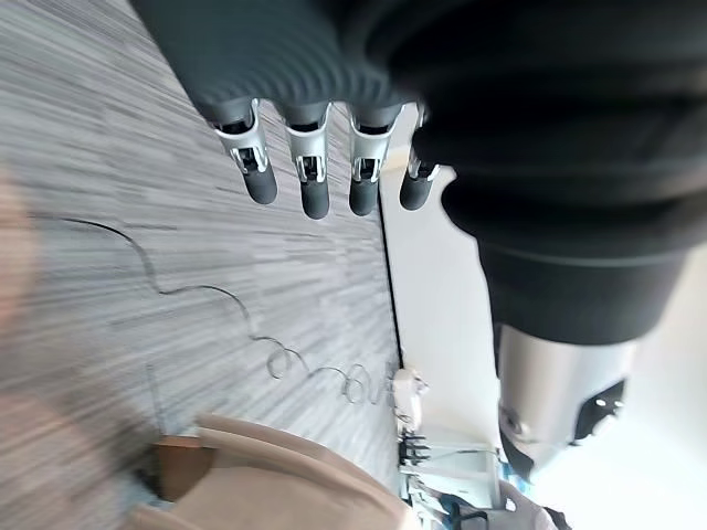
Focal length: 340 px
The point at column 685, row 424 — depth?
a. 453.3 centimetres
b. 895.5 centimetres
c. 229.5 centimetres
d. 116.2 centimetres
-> c
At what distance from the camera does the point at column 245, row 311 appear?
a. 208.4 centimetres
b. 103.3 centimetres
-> b
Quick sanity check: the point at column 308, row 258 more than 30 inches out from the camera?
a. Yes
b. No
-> a
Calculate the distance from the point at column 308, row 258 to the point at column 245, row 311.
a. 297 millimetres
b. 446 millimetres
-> b
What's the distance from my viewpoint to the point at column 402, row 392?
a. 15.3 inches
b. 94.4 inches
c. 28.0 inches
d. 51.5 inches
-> b
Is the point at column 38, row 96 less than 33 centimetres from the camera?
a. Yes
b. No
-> b
